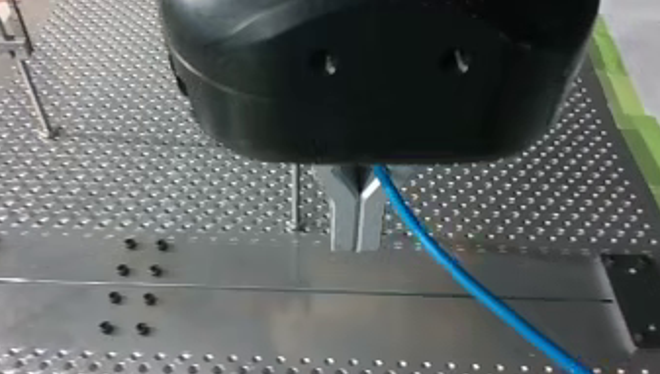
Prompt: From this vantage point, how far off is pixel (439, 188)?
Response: Somewhere near 635 millimetres.

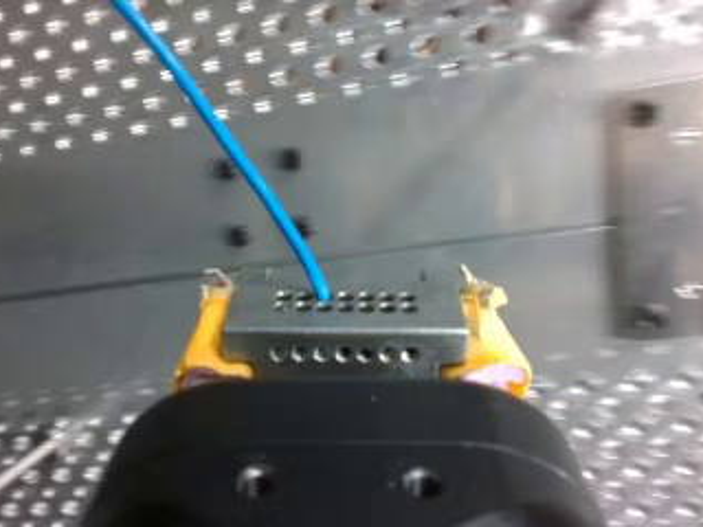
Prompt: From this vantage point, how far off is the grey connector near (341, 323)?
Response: Somewhere near 113 millimetres.

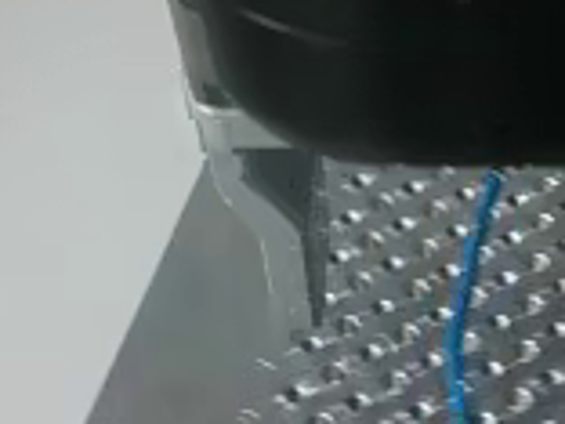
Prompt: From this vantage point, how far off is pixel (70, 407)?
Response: Somewhere near 1227 millimetres.

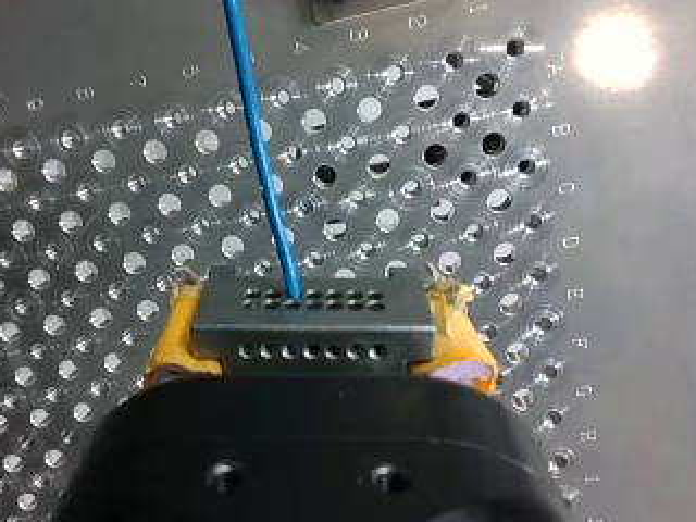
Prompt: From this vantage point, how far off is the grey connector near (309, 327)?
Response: Somewhere near 111 millimetres.

